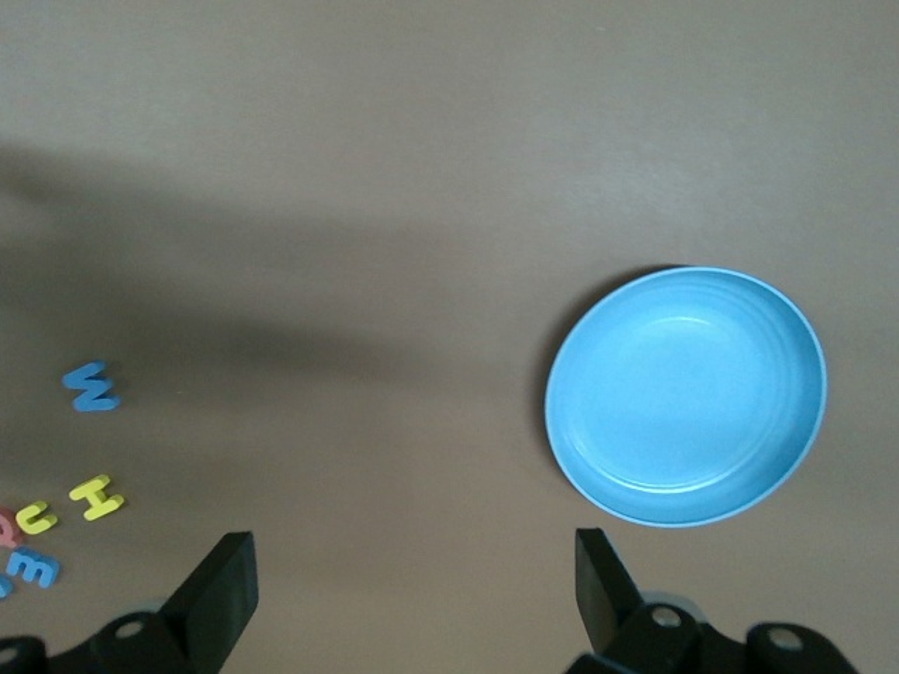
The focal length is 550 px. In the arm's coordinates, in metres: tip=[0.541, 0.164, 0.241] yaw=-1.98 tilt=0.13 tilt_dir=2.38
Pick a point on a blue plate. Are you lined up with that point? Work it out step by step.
Blue plate: pixel (684, 396)
Going straight down, the gripper lands at: (449, 341)
Gap right in the picture ≈ 0.174 m
Gap up in the picture ≈ -0.041 m
Picture right, in the arm's axes = (cos(yaw), sin(yaw)) = (cos(-1.98), sin(-1.98)) = (-0.398, -0.917)
Picture up, in the arm's axes = (-sin(yaw), cos(yaw)) = (0.917, -0.398)
Move = gap right × picture right + gap up × picture up = 0.174 × (-0.398, -0.917) + (-0.041) × (0.917, -0.398) = (-0.107, -0.143) m
New position = tip + move = (0.541, 0.164) + (-0.107, -0.143) = (0.434, 0.021) m
Length of the move = √((-0.107)² + (-0.143)²) = 0.179 m
Lined up (within 0.02 m)? 0.179 ≥ 0.02, so no
